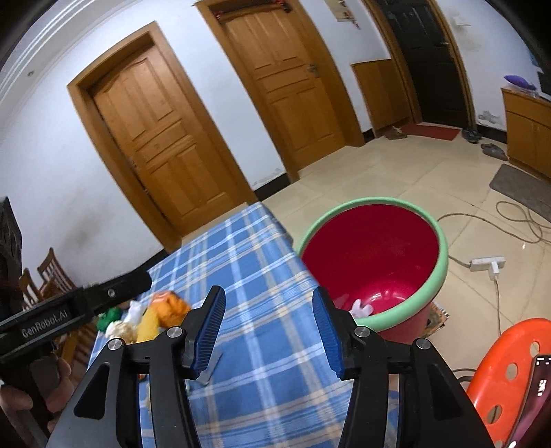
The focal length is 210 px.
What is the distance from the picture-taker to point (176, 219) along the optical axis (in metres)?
2.041

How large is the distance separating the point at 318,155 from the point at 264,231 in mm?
2007

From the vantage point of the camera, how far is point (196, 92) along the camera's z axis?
1351mm

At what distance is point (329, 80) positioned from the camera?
1.692m

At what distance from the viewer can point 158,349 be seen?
0.060 metres

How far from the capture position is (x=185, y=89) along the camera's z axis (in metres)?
1.307

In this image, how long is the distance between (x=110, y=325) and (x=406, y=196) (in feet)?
4.760

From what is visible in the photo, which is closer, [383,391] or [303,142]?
[383,391]

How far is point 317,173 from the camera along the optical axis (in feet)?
6.246

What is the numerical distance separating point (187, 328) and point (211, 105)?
1.804 metres

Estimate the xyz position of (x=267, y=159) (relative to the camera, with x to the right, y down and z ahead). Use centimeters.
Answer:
(-3.2, -67.6, 180.5)

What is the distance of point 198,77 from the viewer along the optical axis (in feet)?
4.242

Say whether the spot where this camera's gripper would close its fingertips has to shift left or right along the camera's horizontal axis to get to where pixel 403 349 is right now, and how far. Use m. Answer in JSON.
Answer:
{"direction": "right", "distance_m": 0.052}

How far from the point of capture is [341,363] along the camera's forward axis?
6.3cm

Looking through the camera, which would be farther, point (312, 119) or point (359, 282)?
point (312, 119)

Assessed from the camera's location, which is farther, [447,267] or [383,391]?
[447,267]

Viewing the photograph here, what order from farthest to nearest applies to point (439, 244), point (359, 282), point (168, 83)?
point (168, 83), point (359, 282), point (439, 244)

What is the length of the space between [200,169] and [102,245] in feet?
4.093

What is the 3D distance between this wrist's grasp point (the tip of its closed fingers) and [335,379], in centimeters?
11.0

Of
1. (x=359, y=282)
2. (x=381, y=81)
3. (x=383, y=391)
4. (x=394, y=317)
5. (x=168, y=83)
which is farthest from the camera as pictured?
(x=381, y=81)

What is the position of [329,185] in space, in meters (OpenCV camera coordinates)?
(0.470, -0.399, 1.630)

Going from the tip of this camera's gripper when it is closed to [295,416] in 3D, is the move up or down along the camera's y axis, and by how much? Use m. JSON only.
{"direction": "down", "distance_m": 0.123}

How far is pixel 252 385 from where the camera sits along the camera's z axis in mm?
179

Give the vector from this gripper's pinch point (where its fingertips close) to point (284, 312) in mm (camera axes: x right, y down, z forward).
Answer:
(15, 54, 111)

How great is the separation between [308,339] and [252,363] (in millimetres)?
66

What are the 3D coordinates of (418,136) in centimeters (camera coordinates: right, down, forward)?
(154.7, -104.1, 166.2)

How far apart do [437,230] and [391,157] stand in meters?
1.717
